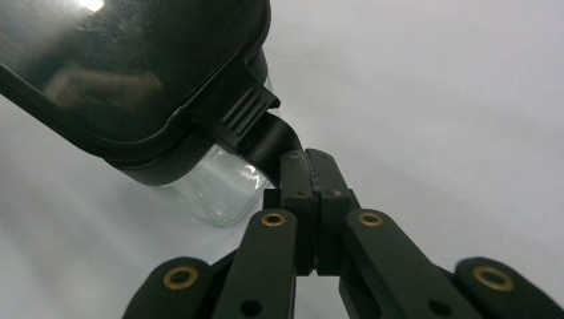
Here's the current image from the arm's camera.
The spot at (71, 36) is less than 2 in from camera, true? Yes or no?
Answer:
no
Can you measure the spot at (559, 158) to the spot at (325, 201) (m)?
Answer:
0.137 m
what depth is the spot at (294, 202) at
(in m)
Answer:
0.075 m
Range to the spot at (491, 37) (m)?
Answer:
0.178 m
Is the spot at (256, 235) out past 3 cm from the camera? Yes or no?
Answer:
yes
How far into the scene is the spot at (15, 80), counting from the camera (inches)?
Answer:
3.1 in
